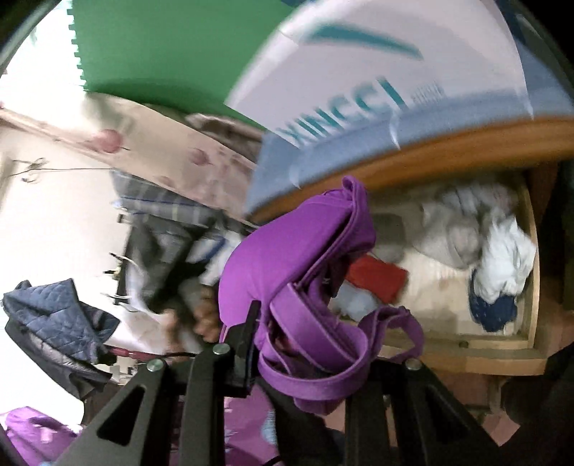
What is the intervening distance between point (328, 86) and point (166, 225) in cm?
107.9

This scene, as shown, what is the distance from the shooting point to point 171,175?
0.70m

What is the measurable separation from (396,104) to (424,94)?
3.4 centimetres

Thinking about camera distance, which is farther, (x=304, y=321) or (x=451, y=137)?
(x=451, y=137)

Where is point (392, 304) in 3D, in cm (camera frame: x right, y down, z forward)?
(19.2, 10.0, 34.1)

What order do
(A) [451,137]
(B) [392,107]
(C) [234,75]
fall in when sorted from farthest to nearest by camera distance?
(C) [234,75]
(B) [392,107]
(A) [451,137]

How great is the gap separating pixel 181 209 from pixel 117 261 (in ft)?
2.45

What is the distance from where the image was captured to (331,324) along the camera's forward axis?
8.1cm

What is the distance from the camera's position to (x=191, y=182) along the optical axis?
74.6 centimetres

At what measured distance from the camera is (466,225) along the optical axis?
262 mm

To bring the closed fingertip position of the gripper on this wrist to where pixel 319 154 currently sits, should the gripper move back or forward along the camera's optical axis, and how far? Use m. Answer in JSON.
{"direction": "forward", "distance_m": 0.113}

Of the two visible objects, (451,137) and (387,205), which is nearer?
(451,137)

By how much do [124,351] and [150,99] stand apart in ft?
4.46

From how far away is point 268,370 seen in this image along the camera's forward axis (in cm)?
7.3

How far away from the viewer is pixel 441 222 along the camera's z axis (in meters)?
0.30

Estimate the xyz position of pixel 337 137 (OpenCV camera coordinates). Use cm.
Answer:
(6.4, -12.9, 23.0)

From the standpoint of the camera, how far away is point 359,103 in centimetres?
17.5

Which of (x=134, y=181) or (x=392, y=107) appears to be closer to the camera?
(x=392, y=107)

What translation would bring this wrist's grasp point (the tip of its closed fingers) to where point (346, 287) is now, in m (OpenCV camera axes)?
(0.115, 0.038, 0.259)

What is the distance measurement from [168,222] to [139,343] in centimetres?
106.7

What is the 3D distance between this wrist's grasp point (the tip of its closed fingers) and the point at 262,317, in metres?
0.04

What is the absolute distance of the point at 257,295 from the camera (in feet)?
0.36

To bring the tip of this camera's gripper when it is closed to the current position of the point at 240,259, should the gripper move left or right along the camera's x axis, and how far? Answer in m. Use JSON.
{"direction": "left", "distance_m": 0.027}

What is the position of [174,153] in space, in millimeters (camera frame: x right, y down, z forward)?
(-392, -339, 677)

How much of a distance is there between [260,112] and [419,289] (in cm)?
36.0

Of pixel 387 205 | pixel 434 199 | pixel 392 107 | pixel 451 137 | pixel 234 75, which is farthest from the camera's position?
pixel 234 75

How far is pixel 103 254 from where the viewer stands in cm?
113.6
